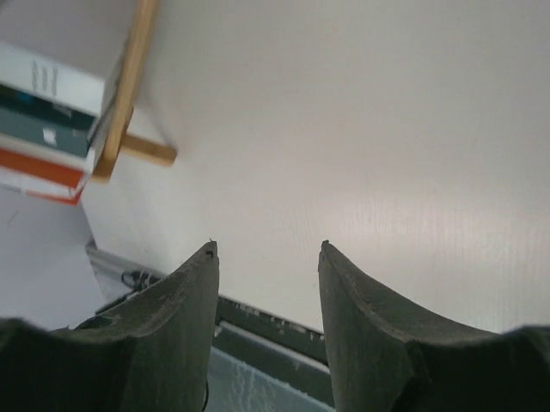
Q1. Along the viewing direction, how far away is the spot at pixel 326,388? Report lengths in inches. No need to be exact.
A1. Looks like 19 inches.

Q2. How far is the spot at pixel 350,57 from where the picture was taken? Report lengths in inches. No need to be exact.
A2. About 12 inches.

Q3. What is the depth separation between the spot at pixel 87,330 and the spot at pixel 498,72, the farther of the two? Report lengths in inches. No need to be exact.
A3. It's 7 inches deeper.

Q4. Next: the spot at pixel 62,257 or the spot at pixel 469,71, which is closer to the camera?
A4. The spot at pixel 469,71 sits closer.

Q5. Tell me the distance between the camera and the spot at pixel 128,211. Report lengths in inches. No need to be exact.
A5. Somewhere near 26 inches.

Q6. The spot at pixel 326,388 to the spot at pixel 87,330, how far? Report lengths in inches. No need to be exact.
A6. Just about 19 inches.

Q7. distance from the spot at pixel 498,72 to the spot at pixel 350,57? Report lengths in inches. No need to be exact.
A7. About 4 inches apart.

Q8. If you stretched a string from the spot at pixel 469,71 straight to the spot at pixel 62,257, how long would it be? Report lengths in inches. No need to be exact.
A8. Approximately 34 inches.

